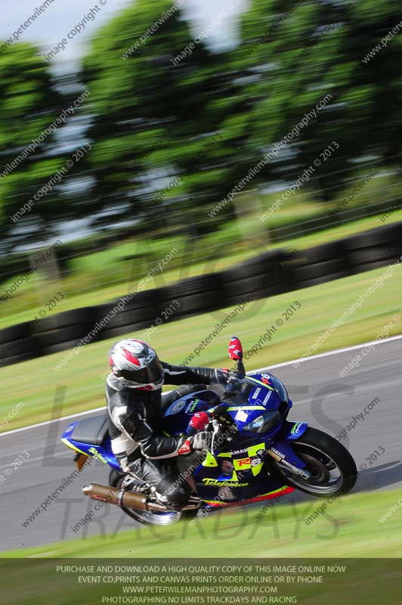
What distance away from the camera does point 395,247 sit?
26.4m

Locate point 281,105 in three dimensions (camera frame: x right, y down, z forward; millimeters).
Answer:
(2297, -5619, 43719)

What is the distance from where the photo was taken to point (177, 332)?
25.4 m

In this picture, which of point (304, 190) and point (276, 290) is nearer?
point (276, 290)

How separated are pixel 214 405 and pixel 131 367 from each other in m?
0.80

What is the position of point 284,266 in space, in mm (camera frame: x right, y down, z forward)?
(1436, -617, 26344)

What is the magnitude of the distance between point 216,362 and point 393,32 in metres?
25.3

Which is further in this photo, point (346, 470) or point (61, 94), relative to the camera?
point (61, 94)

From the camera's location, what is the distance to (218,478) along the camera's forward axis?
449 inches

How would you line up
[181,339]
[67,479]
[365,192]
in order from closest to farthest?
[67,479] → [181,339] → [365,192]

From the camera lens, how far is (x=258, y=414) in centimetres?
1071

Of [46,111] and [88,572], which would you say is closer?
[88,572]

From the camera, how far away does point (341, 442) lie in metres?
13.7

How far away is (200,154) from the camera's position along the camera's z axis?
45062 mm

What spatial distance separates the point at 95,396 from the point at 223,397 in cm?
980

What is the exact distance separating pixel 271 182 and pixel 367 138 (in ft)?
10.2

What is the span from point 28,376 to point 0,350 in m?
1.70

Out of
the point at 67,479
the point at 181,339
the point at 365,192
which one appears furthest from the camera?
the point at 365,192

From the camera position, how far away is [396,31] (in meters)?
44.7

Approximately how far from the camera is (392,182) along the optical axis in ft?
139

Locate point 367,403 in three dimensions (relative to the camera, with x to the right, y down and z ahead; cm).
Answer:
(165, 100, 1521)

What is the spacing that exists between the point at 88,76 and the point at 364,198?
10.4 m

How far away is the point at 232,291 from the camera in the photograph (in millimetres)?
26297
